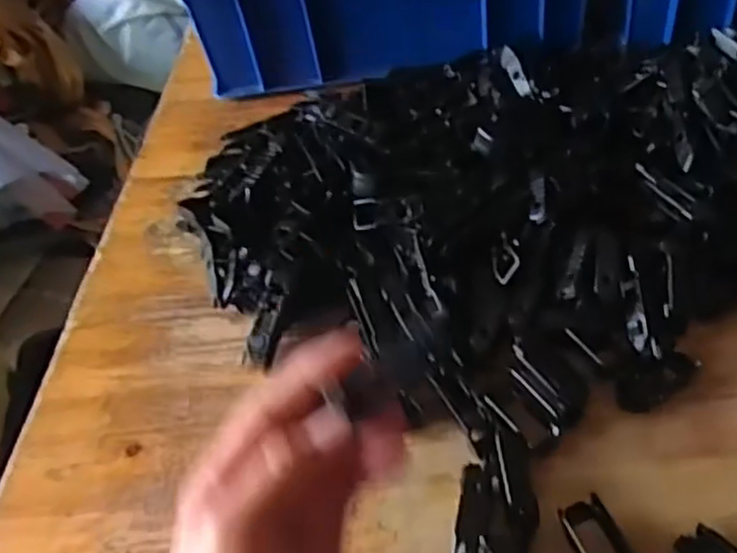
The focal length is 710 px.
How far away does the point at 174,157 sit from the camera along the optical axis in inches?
23.24

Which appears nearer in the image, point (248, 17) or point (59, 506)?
point (59, 506)

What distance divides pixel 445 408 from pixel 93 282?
26.1cm

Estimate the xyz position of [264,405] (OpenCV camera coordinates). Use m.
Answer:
(-0.039, 0.050, 0.292)

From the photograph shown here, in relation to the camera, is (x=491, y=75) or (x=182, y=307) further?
(x=491, y=75)

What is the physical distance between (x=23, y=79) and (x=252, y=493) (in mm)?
1402

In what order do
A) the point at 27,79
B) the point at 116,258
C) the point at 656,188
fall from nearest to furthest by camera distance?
the point at 656,188, the point at 116,258, the point at 27,79

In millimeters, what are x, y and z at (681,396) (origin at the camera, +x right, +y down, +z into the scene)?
(173, 67, 377)

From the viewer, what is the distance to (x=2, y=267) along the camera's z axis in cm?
147.6

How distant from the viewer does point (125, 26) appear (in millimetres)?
1517

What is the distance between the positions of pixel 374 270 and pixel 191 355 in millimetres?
123

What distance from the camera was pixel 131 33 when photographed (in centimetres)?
152.0

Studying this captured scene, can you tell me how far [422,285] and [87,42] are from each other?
4.368 feet

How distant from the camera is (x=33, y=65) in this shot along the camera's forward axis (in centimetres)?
145.5

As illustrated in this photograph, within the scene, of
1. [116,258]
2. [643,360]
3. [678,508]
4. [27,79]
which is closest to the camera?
[678,508]

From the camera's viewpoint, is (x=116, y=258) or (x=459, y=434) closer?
(x=459, y=434)

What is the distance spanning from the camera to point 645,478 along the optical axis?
35.1 centimetres

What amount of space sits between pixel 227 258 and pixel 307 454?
0.232m

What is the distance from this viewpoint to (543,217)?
42.9cm

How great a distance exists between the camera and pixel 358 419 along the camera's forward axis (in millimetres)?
296

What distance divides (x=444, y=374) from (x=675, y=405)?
0.128 meters

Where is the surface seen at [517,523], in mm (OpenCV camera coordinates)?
(73, 118, 340)

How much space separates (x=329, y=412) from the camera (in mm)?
283
